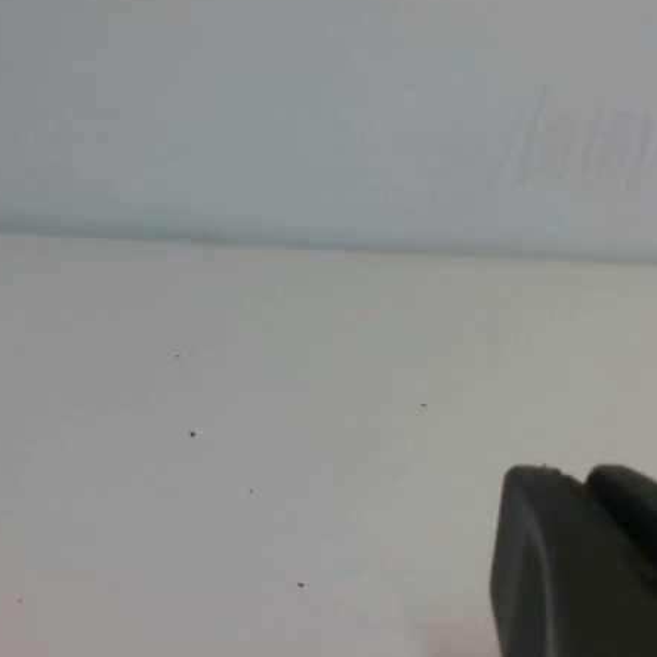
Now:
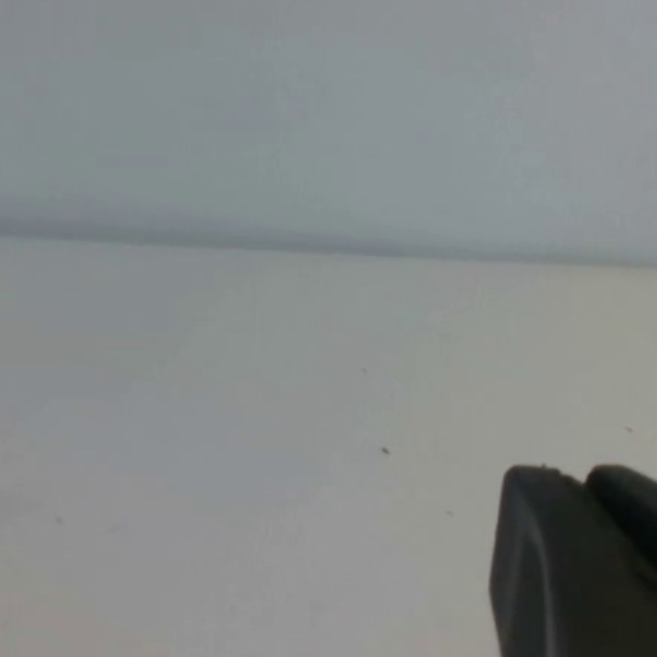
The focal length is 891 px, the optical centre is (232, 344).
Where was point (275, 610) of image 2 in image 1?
[85, 616]
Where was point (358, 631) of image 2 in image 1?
[169, 630]
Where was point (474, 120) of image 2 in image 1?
[288, 115]
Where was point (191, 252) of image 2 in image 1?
[7, 245]
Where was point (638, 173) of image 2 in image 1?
[440, 170]
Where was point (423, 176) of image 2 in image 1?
[242, 170]
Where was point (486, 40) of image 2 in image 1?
[296, 36]
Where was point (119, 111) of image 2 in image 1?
out of view
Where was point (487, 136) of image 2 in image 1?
[301, 131]
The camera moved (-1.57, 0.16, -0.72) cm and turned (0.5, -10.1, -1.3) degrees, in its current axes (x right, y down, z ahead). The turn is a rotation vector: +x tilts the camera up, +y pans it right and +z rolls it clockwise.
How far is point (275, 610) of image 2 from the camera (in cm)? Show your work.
Match in image 1: (85, 616)
Lens distortion: small
Corrected for the turn = (85, 616) rotated by (-0.5, 10.1, 1.3) degrees = (237, 619)
Parallax in x = 237 − 275 = -38 px
Pixels from centre = 237 − 232 = 5 px
Depth = (focal length × move right − pixels from centre × move ahead) / parallax = (891 × (-1.57) − 5 × (-0.72)) / (-38) = (-1398.87 − (-3.6)) / (-38) = -1395.27 / (-38) = 36.7 cm
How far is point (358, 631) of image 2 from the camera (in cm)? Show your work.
Match in image 1: (169, 630)
Lens distortion: small
Corrected for the turn = (169, 630) rotated by (-0.5, 10.1, 1.3) degrees = (320, 640)
Parallax in x = 320 − 358 = -38 px
Pixels from centre = 320 − 232 = 88 px
Depth = (focal length × move right − pixels from centre × move ahead) / parallax = (891 × (-1.57) − 88 × (-0.72)) / (-38) = (-1398.87 − (-63.36)) / (-38) = -1335.51 / (-38) = 35.1 cm
